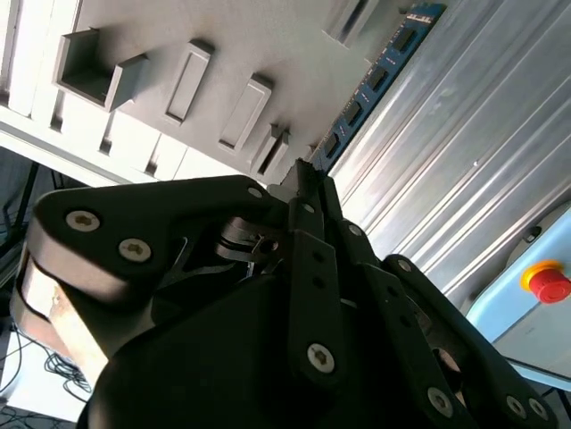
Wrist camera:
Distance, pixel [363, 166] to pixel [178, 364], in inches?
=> 10.2 inches
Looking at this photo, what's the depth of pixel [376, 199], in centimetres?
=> 31.5 centimetres
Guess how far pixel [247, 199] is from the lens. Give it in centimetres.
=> 11.4 centimetres
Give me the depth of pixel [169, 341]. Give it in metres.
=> 0.063 metres
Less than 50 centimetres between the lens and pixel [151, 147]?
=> yes
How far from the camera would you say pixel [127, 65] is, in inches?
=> 8.8 inches
